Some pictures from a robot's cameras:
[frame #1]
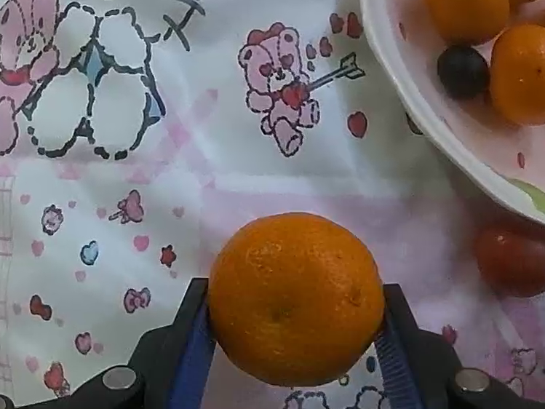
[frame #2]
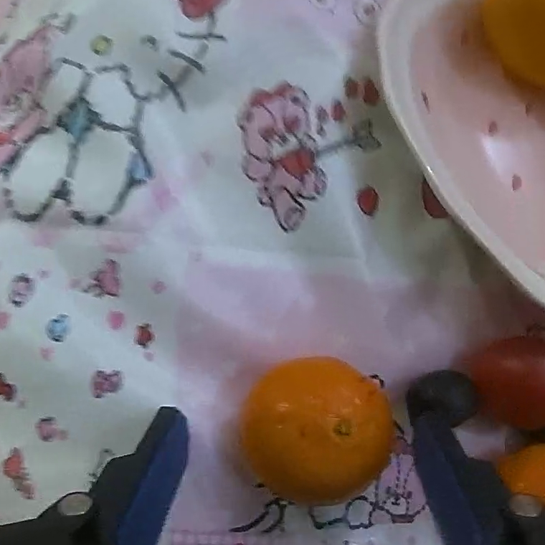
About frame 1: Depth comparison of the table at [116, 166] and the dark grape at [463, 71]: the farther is the dark grape.
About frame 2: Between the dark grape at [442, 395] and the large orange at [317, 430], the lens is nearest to the large orange.
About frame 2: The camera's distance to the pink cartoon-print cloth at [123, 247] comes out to 5.1 inches.
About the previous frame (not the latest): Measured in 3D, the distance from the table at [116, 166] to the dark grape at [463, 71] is 5.6 inches.
